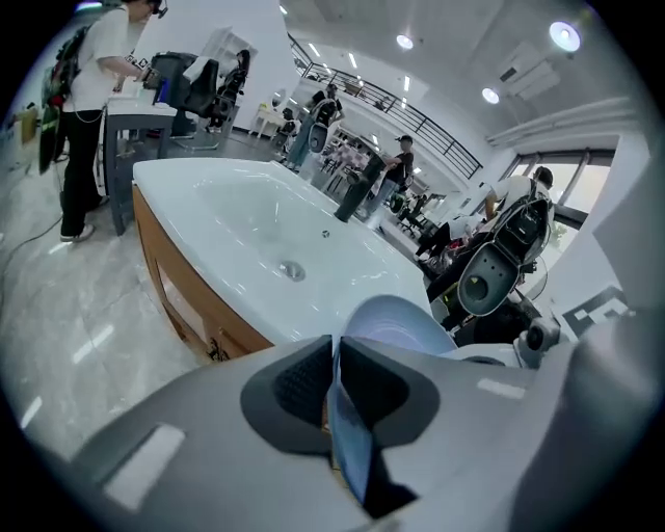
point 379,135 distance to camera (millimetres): 4027
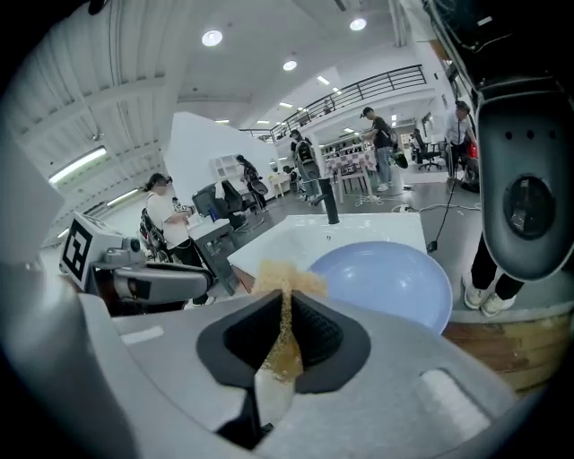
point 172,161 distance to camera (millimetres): 2218
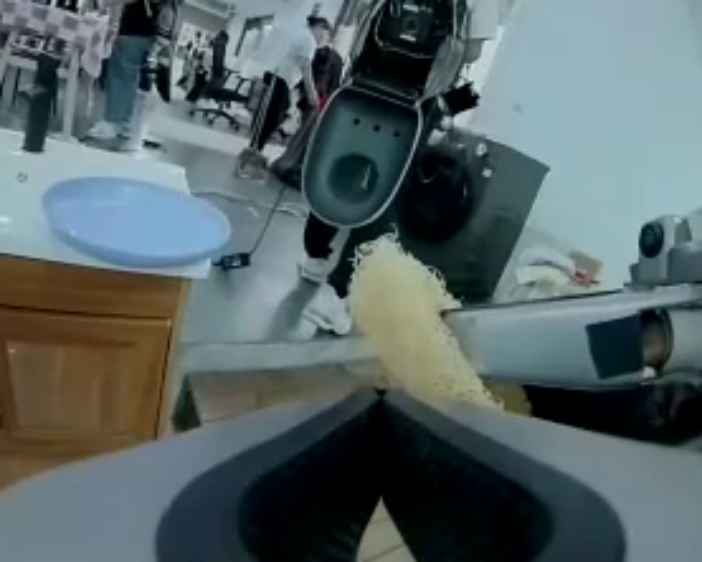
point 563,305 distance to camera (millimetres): 127
